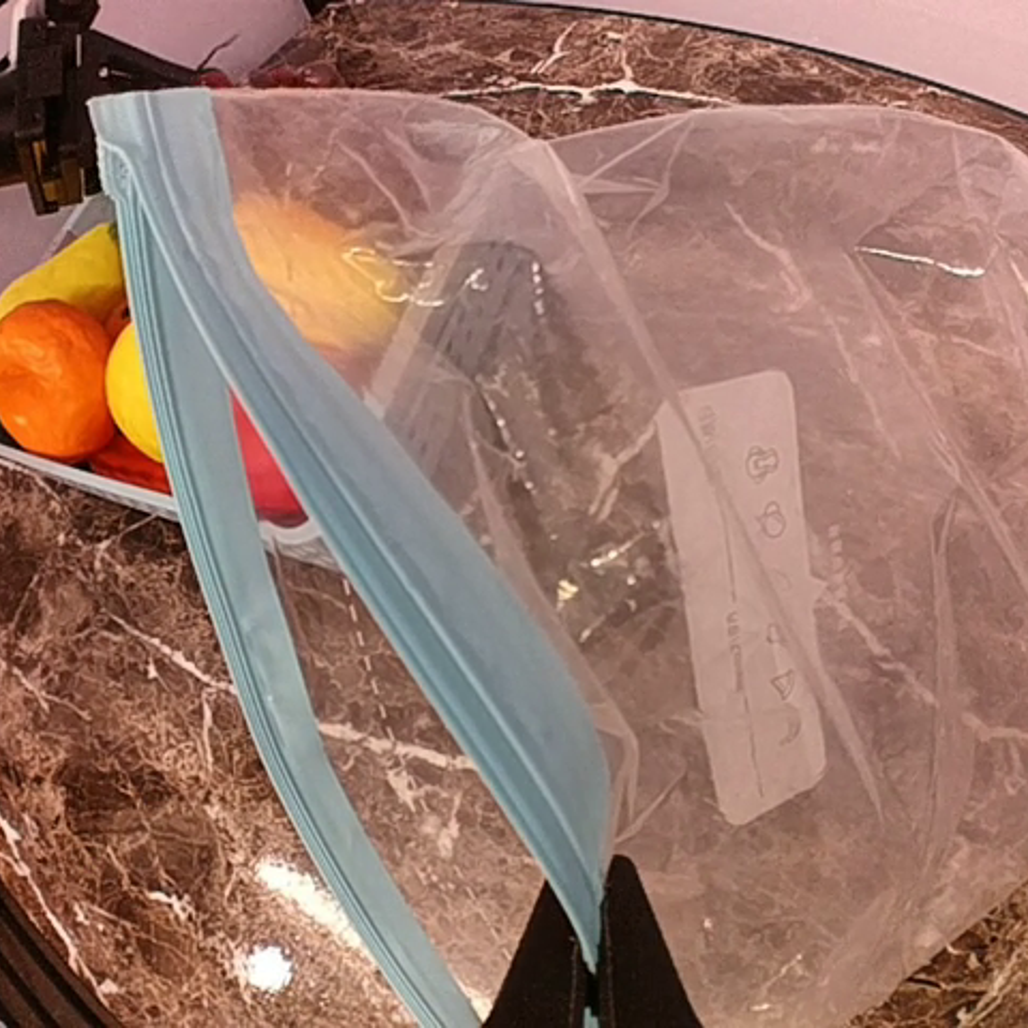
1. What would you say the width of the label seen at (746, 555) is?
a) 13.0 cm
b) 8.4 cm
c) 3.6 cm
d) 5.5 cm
d) 5.5 cm
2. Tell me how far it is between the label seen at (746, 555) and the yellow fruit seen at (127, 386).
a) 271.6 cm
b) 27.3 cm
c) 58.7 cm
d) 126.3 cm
b) 27.3 cm
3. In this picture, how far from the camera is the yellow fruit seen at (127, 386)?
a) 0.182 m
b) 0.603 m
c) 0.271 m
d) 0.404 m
c) 0.271 m
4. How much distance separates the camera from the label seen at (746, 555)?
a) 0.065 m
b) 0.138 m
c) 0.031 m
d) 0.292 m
d) 0.292 m
